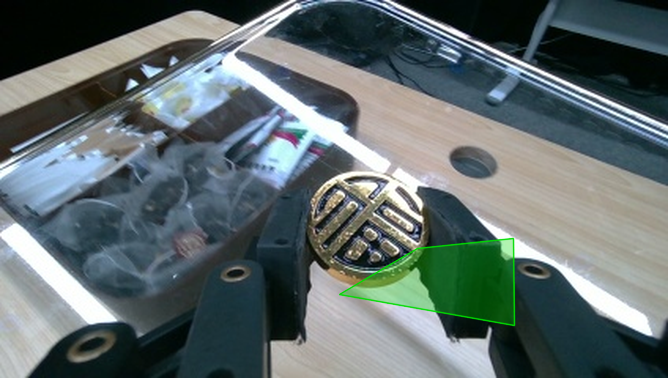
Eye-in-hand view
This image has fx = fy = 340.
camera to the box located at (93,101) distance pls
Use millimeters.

342 millimeters

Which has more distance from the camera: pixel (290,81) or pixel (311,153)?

pixel (290,81)

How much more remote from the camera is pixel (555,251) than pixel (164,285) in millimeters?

94 millimeters

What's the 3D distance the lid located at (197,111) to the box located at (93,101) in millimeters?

112 millimeters

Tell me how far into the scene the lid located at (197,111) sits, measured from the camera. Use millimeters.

330 millimeters

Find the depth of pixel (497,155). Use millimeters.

371 millimeters

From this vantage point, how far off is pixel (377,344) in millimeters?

237 millimeters

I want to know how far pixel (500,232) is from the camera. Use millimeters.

302 millimeters

